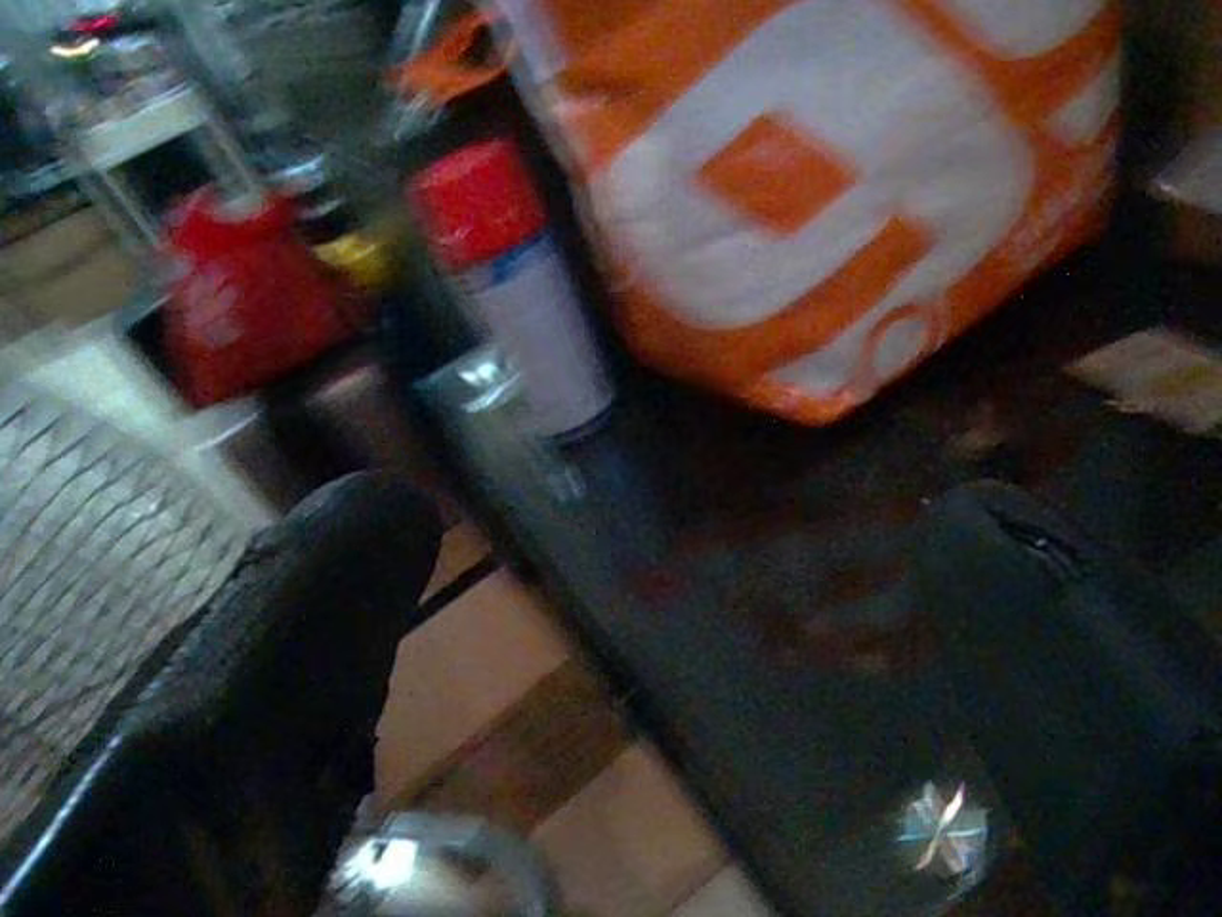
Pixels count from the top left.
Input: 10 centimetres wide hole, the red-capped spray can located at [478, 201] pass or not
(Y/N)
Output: Y
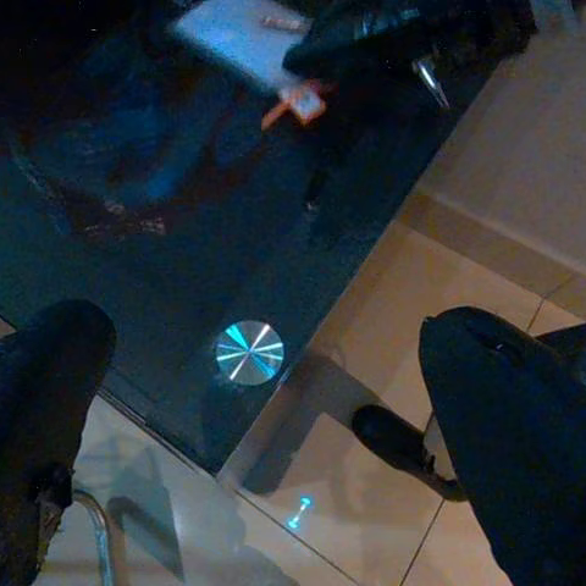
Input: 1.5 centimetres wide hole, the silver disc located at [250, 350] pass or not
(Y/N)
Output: N
